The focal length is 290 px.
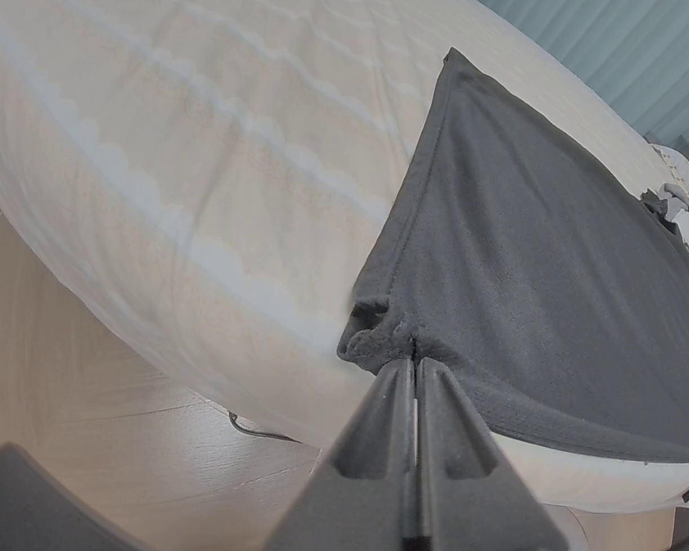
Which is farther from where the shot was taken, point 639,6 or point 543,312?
point 639,6

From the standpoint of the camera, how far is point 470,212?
182 mm

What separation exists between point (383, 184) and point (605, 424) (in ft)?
0.741

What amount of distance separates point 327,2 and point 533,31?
1462mm

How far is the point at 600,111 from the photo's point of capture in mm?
604

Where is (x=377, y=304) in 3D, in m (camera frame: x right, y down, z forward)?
(0.014, 0.013, 0.132)

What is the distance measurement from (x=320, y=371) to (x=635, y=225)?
468 millimetres

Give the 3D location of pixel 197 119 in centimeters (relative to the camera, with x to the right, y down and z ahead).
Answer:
(-9.1, -8.5, 15.1)

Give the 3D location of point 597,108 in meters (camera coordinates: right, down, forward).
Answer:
(0.786, -0.505, 0.594)

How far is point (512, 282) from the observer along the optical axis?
0.166m

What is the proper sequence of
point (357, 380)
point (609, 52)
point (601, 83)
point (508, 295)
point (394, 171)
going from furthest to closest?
1. point (601, 83)
2. point (609, 52)
3. point (394, 171)
4. point (508, 295)
5. point (357, 380)

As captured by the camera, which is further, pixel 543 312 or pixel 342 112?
pixel 342 112

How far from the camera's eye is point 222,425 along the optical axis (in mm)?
457

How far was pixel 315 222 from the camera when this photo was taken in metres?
0.152

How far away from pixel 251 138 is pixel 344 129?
64mm

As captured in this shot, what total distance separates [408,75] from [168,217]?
0.836ft

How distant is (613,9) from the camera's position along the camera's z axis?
0.630 metres

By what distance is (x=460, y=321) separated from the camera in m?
0.146

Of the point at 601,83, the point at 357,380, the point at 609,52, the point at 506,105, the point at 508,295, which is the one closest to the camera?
the point at 357,380

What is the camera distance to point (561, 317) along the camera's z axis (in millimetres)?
169

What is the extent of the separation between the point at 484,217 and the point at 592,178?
0.273 meters

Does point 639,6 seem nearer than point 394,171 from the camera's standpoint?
No

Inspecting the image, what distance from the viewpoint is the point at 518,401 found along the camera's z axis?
0.135 m
